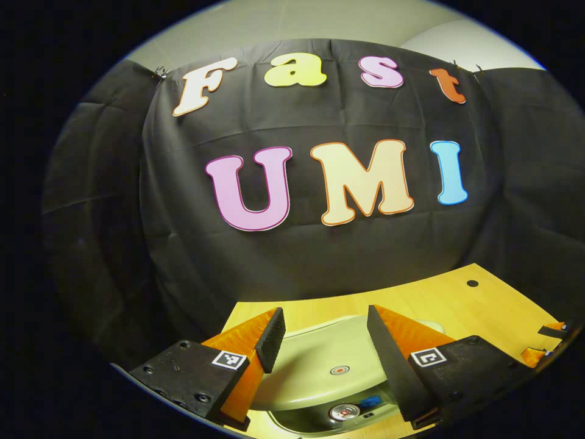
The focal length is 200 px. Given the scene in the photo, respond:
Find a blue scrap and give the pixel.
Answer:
(370,401)

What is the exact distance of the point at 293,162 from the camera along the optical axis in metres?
0.572

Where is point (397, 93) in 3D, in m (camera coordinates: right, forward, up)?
(0.357, 0.490, 0.543)

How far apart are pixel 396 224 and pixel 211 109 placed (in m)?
0.807

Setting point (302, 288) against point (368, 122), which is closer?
point (368, 122)

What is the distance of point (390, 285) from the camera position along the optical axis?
649 millimetres

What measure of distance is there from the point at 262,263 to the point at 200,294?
364mm

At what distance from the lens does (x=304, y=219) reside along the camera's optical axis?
2.002 ft

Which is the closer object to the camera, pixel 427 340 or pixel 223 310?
pixel 427 340

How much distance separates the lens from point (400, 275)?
0.636 m

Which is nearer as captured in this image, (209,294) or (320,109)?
(320,109)

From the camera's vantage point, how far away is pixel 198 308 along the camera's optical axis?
74.0cm

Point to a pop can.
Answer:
(343, 412)

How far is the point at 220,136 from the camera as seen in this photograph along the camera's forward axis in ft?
1.855

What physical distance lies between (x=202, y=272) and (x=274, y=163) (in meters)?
0.547

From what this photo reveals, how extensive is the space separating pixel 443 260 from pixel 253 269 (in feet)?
2.545

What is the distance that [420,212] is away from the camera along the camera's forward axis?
57.0cm

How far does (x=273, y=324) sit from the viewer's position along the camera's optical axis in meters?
0.118

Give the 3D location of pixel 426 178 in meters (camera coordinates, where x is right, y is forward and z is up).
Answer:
(0.465, 0.544, 0.168)
